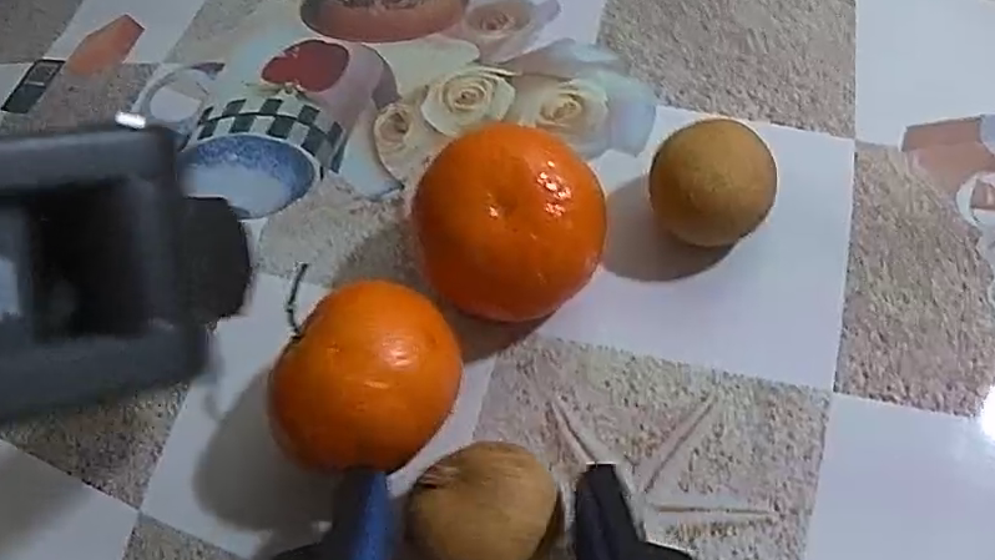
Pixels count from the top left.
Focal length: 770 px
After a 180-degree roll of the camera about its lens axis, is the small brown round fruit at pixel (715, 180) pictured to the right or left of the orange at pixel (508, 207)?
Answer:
left
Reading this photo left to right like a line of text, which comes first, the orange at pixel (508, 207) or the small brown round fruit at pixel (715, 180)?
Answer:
the orange
